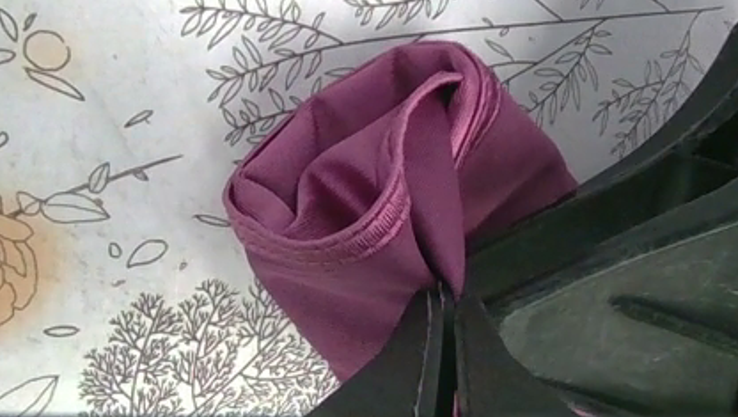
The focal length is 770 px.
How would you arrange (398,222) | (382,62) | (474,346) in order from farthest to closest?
1. (382,62)
2. (398,222)
3. (474,346)

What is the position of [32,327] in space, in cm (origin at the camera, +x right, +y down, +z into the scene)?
(-6.5, 2.3, 15.8)

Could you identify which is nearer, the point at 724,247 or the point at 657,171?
the point at 724,247

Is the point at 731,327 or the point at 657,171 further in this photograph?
the point at 657,171

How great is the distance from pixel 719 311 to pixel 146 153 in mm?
121

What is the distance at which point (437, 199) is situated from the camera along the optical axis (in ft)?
0.476

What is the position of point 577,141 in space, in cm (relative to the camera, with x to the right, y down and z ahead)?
(6.0, -2.0, 21.5)

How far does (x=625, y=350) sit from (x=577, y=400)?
14 mm

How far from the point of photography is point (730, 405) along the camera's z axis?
0.151 m

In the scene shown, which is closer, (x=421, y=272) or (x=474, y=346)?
(x=474, y=346)

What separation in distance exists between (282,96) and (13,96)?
0.052 m

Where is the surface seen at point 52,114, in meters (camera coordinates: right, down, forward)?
(-0.059, -0.018, 0.153)

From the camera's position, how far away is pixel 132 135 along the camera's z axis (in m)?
0.160

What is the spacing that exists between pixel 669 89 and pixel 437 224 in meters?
0.125

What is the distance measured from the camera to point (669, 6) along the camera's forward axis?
223 millimetres

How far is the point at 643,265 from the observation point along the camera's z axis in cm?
14.5

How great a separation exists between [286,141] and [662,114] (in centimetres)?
13.0

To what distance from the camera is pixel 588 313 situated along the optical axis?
0.479 feet

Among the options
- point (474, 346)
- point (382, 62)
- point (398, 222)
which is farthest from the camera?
point (382, 62)

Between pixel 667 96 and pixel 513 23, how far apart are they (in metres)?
0.065

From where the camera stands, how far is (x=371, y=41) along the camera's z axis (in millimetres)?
180

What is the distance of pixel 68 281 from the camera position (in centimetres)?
15.9

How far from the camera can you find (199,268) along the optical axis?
6.74 inches
